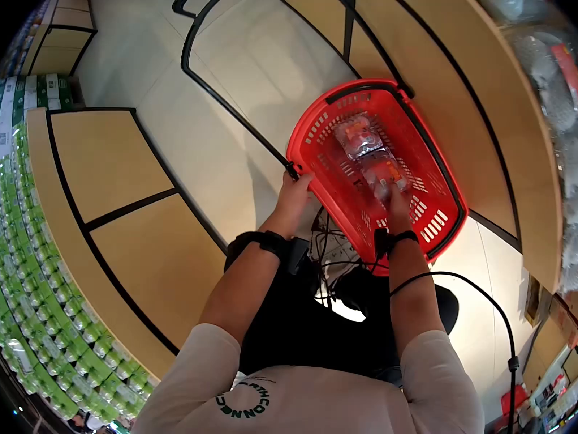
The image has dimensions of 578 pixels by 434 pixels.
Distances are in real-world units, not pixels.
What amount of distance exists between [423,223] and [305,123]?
1.478 feet

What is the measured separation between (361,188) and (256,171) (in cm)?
42.6

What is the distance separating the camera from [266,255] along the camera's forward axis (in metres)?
0.385

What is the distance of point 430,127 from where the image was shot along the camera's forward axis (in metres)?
0.393

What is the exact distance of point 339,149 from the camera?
77.8 centimetres

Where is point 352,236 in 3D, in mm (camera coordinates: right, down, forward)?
(150, 47, 512)

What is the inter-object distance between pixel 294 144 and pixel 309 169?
0.217ft

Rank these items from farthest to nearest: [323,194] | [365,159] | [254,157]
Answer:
[254,157] > [365,159] > [323,194]

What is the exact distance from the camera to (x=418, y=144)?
45.6 centimetres

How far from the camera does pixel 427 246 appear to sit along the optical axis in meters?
0.516

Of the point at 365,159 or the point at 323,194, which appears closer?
the point at 323,194

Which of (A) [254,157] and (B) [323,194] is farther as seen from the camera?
(A) [254,157]

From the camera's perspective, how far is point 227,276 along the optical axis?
364mm

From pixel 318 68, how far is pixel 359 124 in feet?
1.101

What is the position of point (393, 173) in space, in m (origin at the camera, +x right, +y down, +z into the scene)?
(0.298, -0.128, 0.578)

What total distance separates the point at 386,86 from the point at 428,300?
441 millimetres

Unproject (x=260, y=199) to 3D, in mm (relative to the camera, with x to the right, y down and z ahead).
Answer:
(-118, -74, 914)

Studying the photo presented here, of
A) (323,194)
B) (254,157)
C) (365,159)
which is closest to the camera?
(323,194)

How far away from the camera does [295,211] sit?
0.435 metres

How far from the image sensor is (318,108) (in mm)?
448

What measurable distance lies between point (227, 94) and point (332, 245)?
75.5 cm

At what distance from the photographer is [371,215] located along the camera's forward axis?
76.7 centimetres
